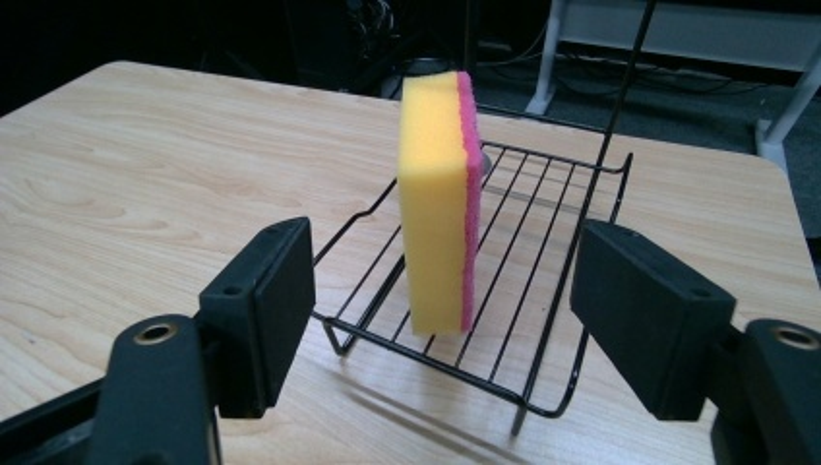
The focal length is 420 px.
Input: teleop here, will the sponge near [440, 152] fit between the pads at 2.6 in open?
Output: yes
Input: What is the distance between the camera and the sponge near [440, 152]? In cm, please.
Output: I'd say 14.8 cm.
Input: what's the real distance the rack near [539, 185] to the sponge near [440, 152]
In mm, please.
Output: About 212 mm apart.
